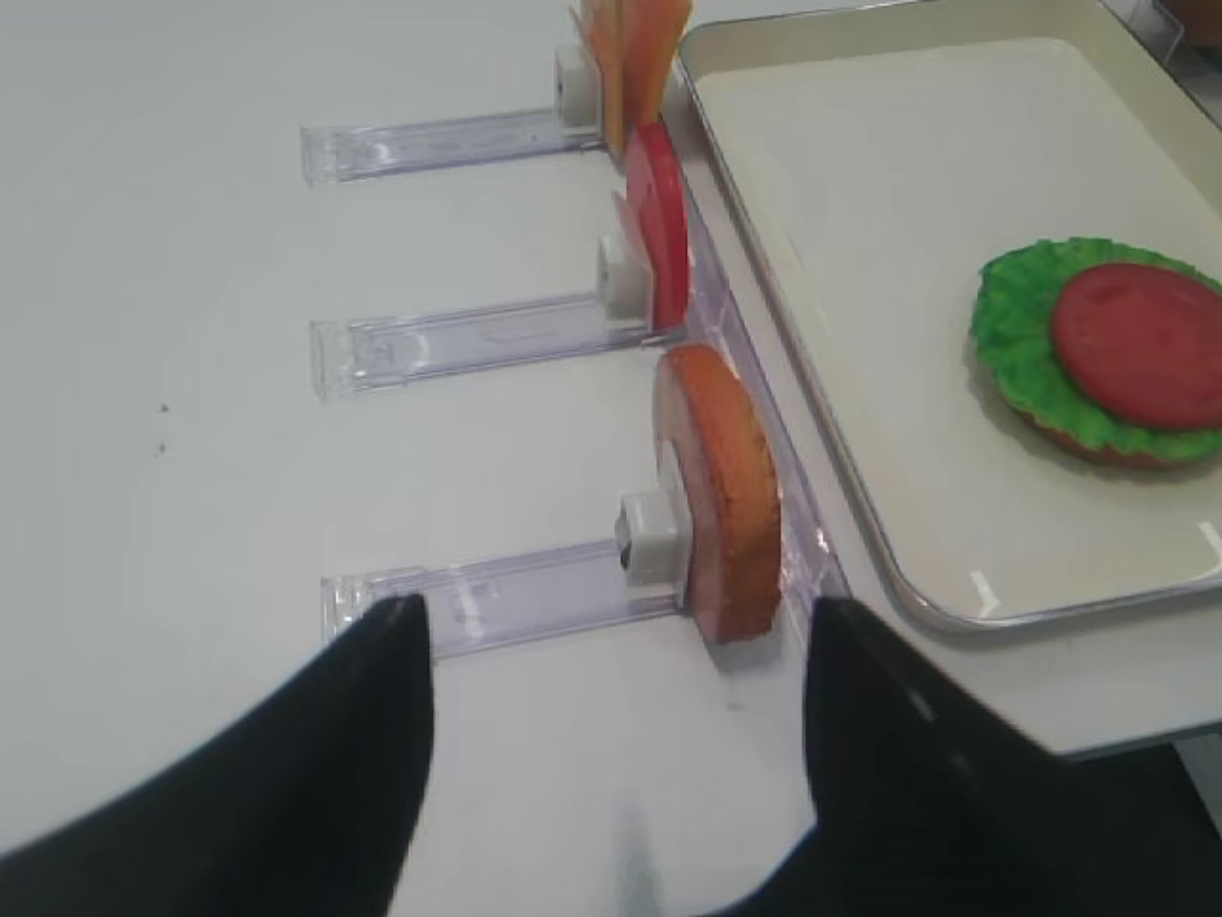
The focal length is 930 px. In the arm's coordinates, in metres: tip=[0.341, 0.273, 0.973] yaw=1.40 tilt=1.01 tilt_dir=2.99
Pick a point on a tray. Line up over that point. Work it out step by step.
Tray: at (898, 144)
Spot straight below the gripper: (635, 908)
Gap right in the image ≈ 0.143 m
Gap up in the image ≈ 0.352 m
Image right, in the arm's axes = (cos(yaw), sin(yaw)) = (cos(1.40), sin(1.40)) = (0.170, 0.985)
Image up, in the arm's axes = (-sin(yaw), cos(yaw)) = (-0.985, 0.170)
Move = gap right · image right + gap up · image up = 0.143 · (0.170, 0.985) + 0.352 · (-0.985, 0.170) = (-0.322, 0.201) m
Target = tip + move = (0.341, 0.273) + (-0.322, 0.201) = (0.019, 0.474) m
Distance to move = √((-0.322)² + 0.201²) = 0.380 m
Lined up already (within 0.02 m)? 0.380 ≥ 0.02, so no
